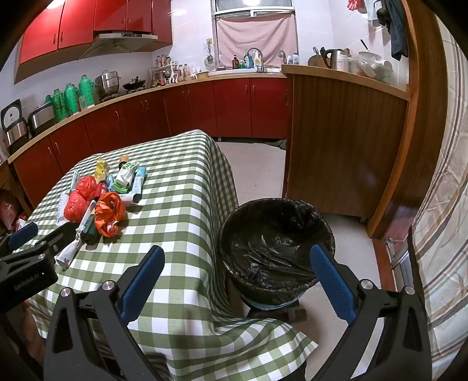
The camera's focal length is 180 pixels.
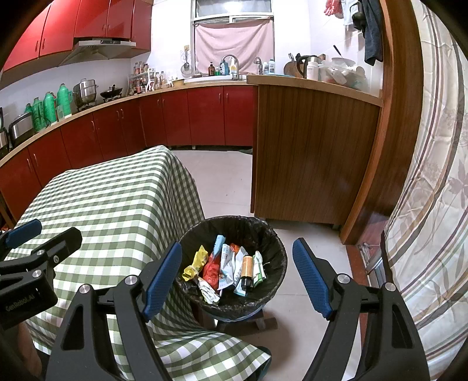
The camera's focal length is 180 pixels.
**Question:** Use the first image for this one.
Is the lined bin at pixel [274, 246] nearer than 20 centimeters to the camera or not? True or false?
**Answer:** false

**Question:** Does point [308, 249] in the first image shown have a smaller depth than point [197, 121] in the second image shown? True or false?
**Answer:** true

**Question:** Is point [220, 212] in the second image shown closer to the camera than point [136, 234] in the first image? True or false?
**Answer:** false

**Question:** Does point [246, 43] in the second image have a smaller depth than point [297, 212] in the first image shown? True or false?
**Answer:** false

